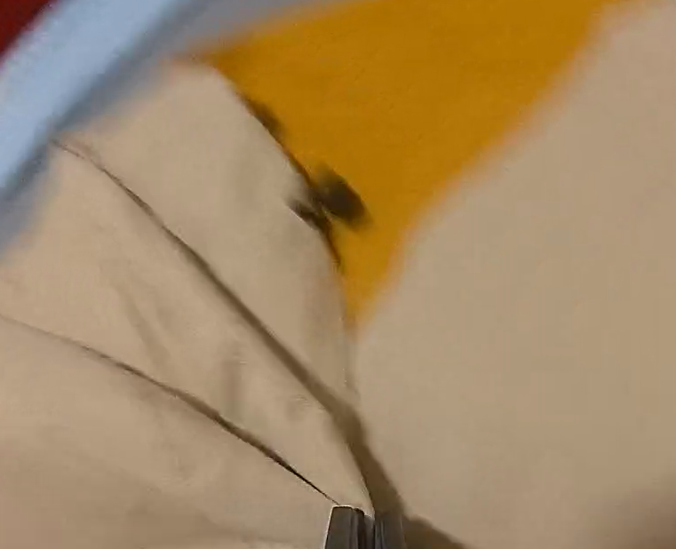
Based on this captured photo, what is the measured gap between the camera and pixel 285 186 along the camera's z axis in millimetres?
266

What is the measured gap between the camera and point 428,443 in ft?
0.632

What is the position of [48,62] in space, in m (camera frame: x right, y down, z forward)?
(-0.250, -0.191, 0.523)

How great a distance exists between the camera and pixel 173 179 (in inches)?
11.35

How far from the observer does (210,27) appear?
446 mm

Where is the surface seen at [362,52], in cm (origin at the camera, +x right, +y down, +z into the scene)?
(1.0, -10.3, 29.8)

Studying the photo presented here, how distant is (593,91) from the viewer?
20.7 cm

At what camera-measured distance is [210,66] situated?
335 mm

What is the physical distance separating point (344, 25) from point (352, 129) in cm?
8.3

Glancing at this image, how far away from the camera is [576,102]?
0.210 metres

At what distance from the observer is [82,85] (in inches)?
19.55

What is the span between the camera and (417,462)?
7.54 inches

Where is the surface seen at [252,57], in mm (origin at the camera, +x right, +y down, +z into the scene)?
(-45, -114, 335)

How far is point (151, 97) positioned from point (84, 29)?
0.904ft

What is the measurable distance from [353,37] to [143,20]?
260 millimetres

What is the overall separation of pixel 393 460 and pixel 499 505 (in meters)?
0.037

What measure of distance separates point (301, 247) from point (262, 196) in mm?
34
